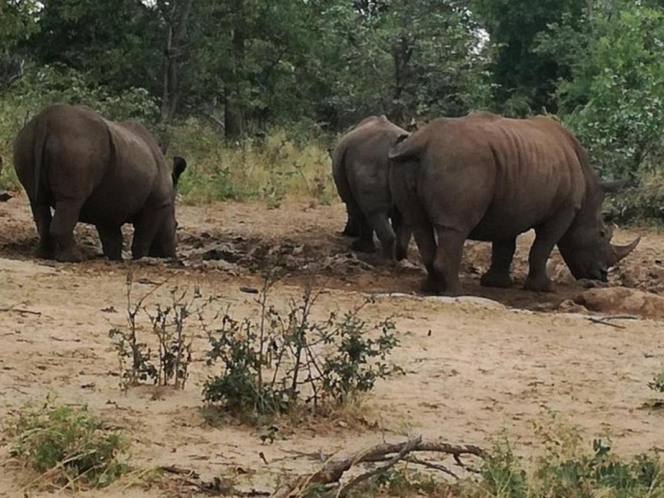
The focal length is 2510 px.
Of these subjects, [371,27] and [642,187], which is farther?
[371,27]

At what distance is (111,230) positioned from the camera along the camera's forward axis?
25310 mm

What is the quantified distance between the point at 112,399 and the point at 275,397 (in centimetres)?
84

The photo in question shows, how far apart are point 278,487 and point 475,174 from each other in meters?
12.9

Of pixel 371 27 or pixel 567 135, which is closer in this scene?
pixel 567 135

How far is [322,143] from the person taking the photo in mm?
47017

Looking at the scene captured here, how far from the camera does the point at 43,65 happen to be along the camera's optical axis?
47813mm

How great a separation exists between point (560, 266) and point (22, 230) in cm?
586

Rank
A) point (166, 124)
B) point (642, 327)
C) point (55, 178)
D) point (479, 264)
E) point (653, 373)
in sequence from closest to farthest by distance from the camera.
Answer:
point (653, 373)
point (642, 327)
point (55, 178)
point (479, 264)
point (166, 124)

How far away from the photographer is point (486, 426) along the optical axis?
11.6 metres

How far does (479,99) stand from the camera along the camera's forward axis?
4849 cm

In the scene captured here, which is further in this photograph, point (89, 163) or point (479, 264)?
point (479, 264)

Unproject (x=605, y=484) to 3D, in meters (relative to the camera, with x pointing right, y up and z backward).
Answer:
(0.98, -0.85, -9.00)

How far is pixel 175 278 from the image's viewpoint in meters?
20.8

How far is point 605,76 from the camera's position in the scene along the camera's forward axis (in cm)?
3971

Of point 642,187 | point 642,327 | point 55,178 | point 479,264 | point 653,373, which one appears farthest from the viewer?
point 642,187

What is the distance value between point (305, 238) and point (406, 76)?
17.1 m

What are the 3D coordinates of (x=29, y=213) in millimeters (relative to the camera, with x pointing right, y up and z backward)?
(-3538, 419, -29306)

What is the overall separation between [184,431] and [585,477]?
2278 mm

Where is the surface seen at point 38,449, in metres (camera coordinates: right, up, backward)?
(-1.08, -0.74, -9.21)

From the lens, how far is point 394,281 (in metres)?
23.3

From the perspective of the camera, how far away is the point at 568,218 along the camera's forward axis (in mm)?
23956

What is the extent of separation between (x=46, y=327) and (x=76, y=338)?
500 millimetres
